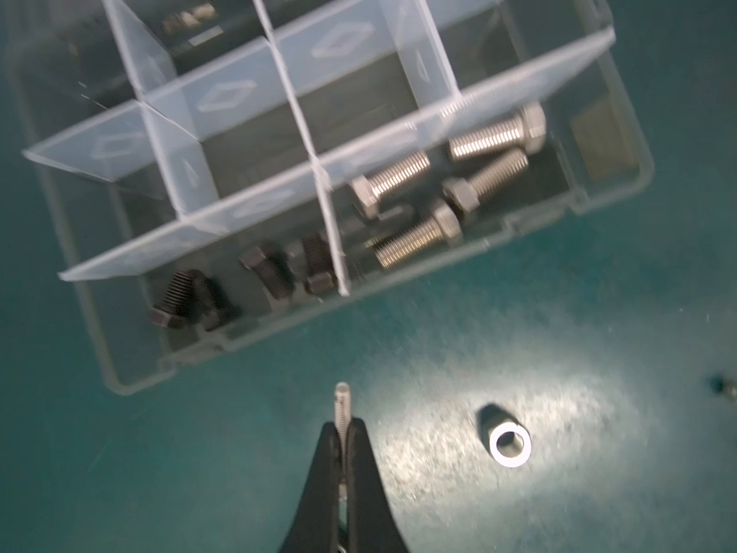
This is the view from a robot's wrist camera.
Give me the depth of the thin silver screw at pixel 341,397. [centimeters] 9.1 centimeters.
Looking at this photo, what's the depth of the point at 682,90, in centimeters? 20.3 centimeters.
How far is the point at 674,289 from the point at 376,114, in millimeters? 207 millimeters.
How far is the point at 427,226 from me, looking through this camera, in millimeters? 185 millimeters.
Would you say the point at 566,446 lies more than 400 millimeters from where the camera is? No.
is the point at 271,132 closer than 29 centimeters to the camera Yes.
